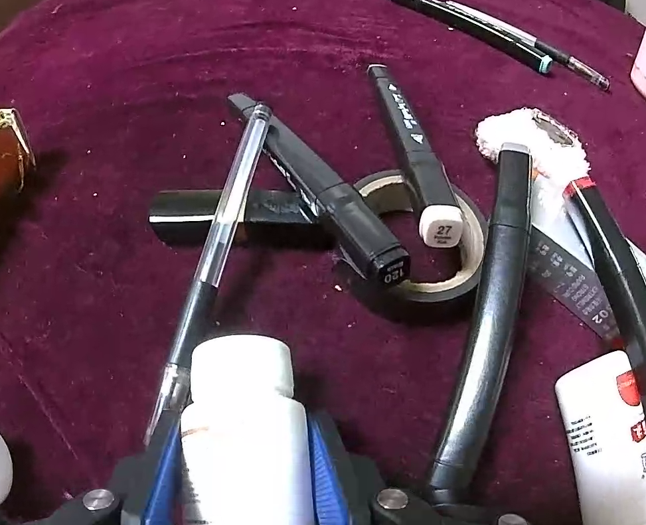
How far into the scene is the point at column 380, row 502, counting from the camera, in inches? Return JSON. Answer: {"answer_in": 2.8}
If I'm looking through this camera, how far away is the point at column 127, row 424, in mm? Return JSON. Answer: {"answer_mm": 123}
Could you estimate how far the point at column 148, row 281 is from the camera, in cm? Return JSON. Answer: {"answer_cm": 15.5}
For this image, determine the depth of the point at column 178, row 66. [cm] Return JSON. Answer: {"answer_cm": 24.7}
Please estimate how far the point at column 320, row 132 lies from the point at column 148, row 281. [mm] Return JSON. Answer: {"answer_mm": 111}
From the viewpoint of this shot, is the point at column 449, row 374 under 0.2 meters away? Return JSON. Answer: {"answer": true}
